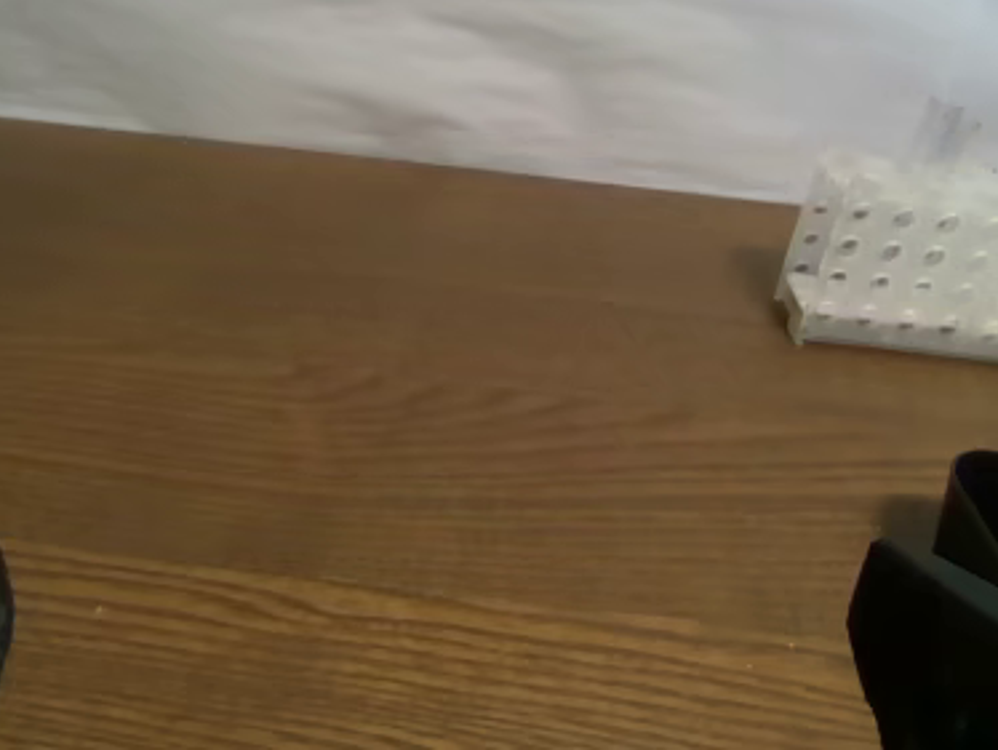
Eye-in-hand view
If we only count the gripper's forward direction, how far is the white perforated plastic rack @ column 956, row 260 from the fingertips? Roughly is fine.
34 centimeters in the pointing direction.
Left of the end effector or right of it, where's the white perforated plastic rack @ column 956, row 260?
Right for the white perforated plastic rack @ column 956, row 260.
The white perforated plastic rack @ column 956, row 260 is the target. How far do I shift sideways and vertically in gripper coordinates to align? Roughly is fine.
The gripper should go 25 centimeters right and 11 centimeters down.
